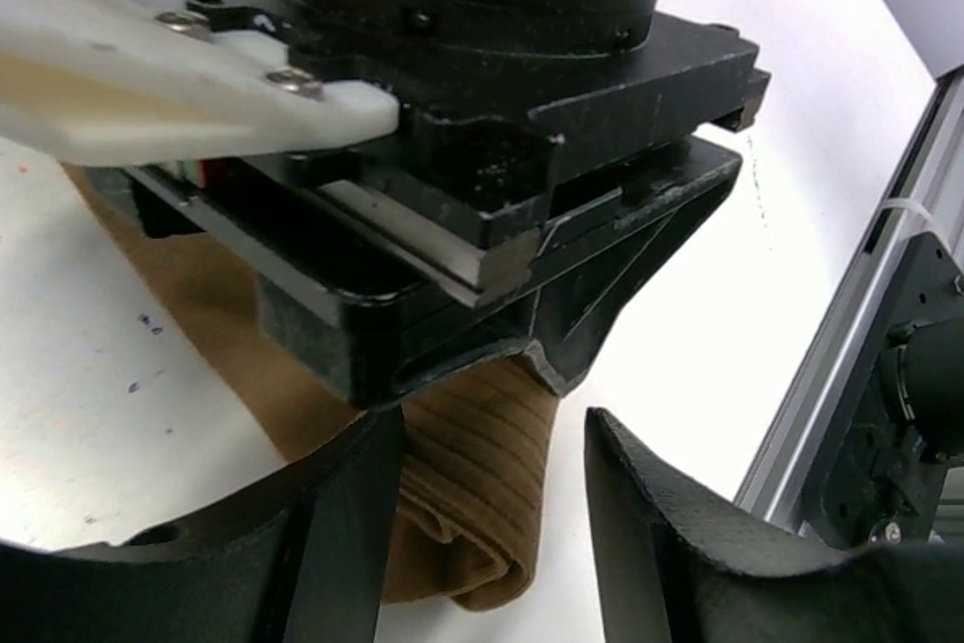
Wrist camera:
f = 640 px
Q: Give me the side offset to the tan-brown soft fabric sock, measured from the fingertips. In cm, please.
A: left: 0.6 cm
